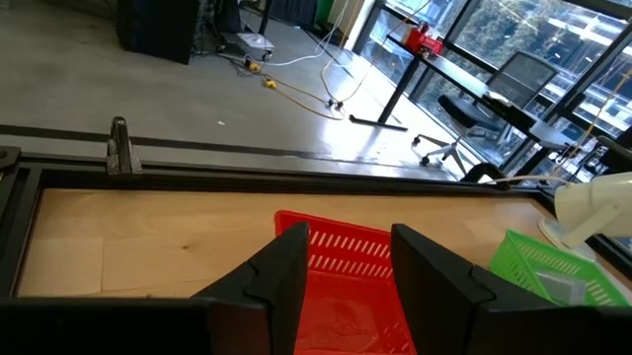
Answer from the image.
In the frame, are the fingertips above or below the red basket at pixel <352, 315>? The fingertips appear above the red basket at pixel <352, 315> in the frame.
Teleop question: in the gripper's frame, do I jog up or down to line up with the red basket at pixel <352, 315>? For pointing at the red basket at pixel <352, 315>, the required vertical shift in the gripper's own frame is down.
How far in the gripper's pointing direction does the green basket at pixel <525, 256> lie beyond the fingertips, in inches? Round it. Moving straight along its axis, the tool tip reaches the level of the green basket at pixel <525, 256> after 10 inches.
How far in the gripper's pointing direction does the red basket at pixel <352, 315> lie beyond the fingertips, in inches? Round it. Moving straight along its axis, the tool tip reaches the level of the red basket at pixel <352, 315> after 5 inches.
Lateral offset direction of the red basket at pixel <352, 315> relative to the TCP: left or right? In this image, the red basket at pixel <352, 315> sits on the gripper's right.
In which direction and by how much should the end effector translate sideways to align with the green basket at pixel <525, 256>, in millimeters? The side offset from the fingertips to the green basket at pixel <525, 256> works out to 259 millimeters to the right.
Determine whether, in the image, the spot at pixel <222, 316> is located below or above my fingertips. The spot at pixel <222, 316> appears below the fingertips in the image.
